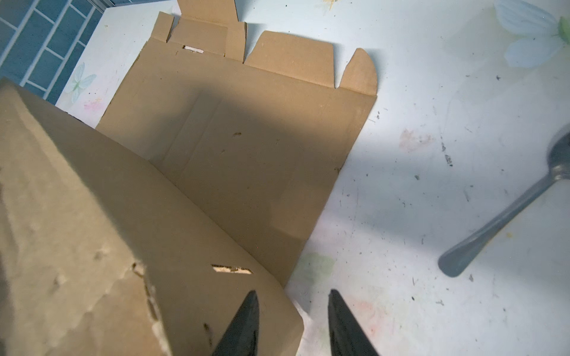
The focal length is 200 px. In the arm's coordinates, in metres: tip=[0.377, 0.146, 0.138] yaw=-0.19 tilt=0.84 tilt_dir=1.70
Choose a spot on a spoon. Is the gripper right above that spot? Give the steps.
Spoon: pixel (501, 217)
Going straight down, the gripper lands at: (328, 276)
Offset right in the picture ~ 0.154 m
Offset up in the picture ~ 0.048 m
Picture right, in the arm's axes = (cos(yaw), sin(yaw)) = (cos(-0.19), sin(-0.19)) = (0.982, -0.189)
Picture up, in the arm's axes = (-sin(yaw), cos(yaw)) = (0.189, 0.982)
Move = offset right * picture right + offset up * picture up = 0.154 * (0.982, -0.189) + 0.048 * (0.189, 0.982) = (0.160, 0.018) m
Goal = tip + move = (0.377, 0.146) + (0.160, 0.018) = (0.537, 0.164) m
Distance to move = sqrt(0.160**2 + 0.018**2) = 0.161 m
Lined up (within 0.02 m)? 0.161 >= 0.02, so no
